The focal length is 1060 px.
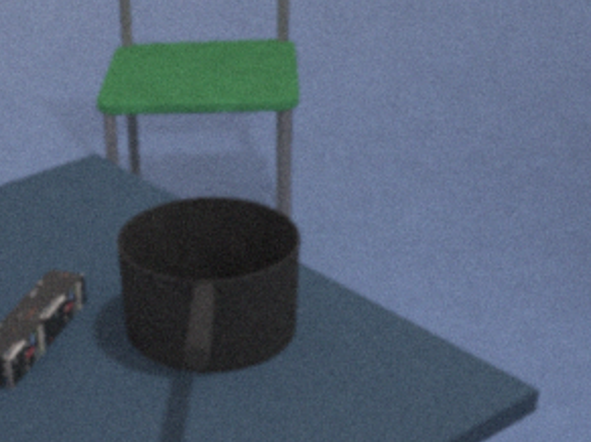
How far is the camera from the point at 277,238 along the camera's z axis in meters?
1.240

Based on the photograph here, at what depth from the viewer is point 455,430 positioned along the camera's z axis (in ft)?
3.503

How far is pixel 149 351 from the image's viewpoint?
1150mm

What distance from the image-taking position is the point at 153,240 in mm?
1246

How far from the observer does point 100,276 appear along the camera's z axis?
1.313 meters

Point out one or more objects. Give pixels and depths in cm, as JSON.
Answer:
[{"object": "pot", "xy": [210, 252], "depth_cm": 128.7}, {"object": "box", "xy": [33, 325], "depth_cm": 113.8}]
